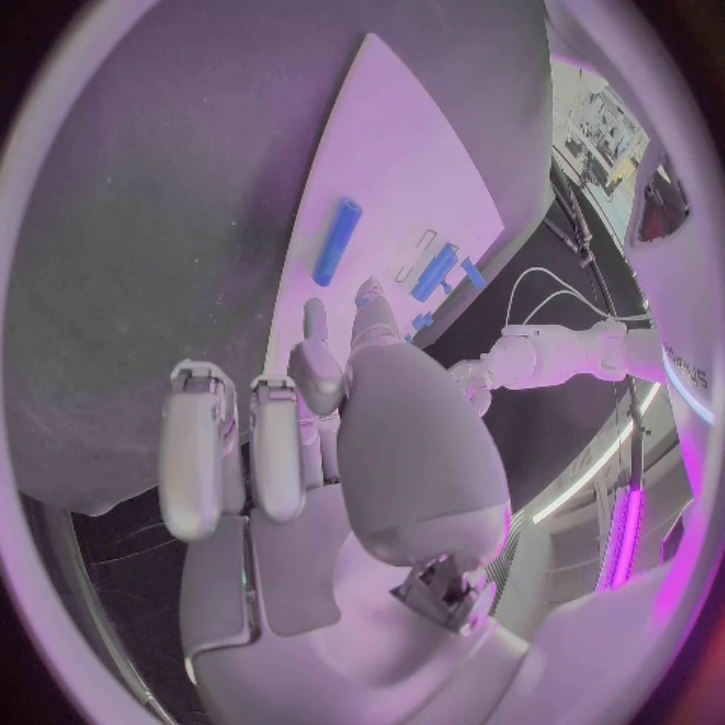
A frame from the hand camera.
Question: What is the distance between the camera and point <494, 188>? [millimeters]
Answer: 184

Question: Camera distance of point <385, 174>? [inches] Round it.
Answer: 4

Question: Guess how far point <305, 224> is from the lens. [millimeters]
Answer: 110

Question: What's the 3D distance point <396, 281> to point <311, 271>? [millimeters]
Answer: 107

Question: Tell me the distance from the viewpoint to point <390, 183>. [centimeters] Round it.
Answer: 12

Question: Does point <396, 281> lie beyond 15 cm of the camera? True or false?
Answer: true

